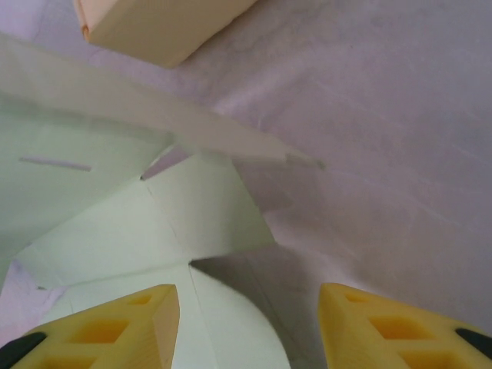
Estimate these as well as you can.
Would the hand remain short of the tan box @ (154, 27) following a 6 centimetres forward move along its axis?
No.
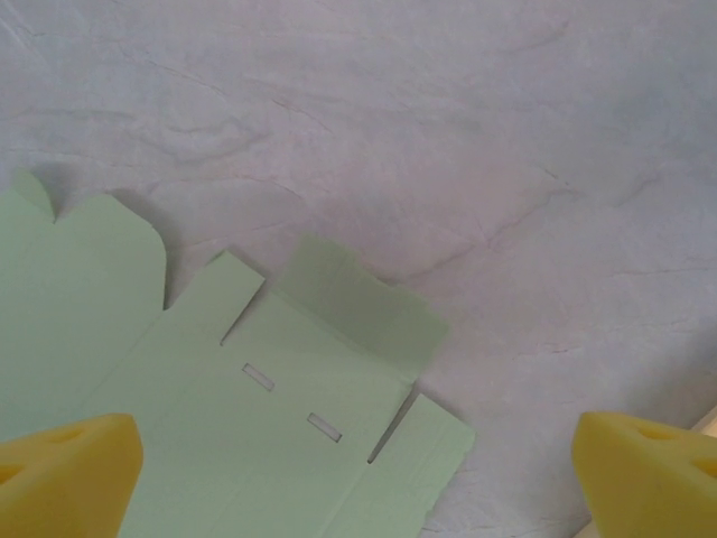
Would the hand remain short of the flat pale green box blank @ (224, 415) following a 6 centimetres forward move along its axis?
Yes.
